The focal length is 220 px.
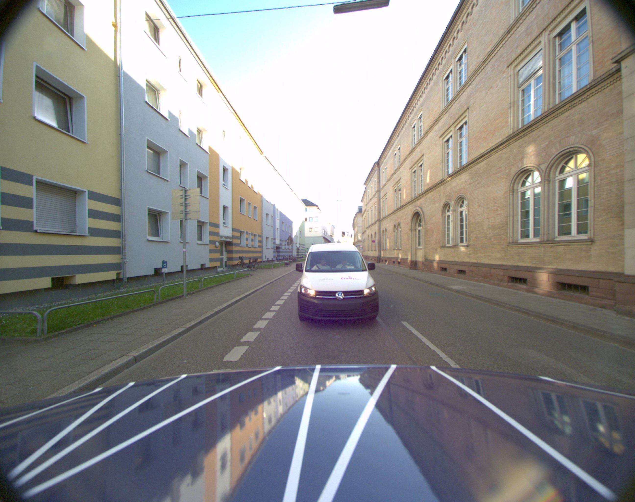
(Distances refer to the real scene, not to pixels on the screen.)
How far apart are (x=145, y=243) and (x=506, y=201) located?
14516 mm

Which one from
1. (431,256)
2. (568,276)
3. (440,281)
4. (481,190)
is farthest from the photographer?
(431,256)

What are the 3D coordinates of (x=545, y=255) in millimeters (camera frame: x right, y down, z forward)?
(7443, 72, 7332)

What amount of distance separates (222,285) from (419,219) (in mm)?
16145

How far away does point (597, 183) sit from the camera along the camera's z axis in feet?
19.3

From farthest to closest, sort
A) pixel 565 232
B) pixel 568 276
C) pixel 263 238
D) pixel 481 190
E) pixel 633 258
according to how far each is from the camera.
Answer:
pixel 263 238, pixel 481 190, pixel 565 232, pixel 568 276, pixel 633 258

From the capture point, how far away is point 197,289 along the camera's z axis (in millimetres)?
8812

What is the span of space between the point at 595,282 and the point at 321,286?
23.9 feet

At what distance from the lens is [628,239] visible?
496 centimetres

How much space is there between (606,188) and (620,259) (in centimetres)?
180

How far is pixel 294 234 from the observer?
40.7 metres

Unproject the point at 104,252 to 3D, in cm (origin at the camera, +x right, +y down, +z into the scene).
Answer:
(-696, -3, 724)

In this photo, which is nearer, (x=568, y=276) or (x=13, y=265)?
(x=13, y=265)

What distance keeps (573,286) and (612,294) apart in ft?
3.18

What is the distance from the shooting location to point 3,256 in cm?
491

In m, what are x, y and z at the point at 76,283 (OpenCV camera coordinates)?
(-6.96, 0.87, 6.41)

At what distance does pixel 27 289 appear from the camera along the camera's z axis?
17.5ft

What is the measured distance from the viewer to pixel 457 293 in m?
8.88

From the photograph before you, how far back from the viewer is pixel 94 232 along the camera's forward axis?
6.90 metres

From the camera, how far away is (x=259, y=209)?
23302 mm

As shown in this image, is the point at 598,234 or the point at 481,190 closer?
the point at 598,234

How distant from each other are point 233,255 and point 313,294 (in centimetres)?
1407
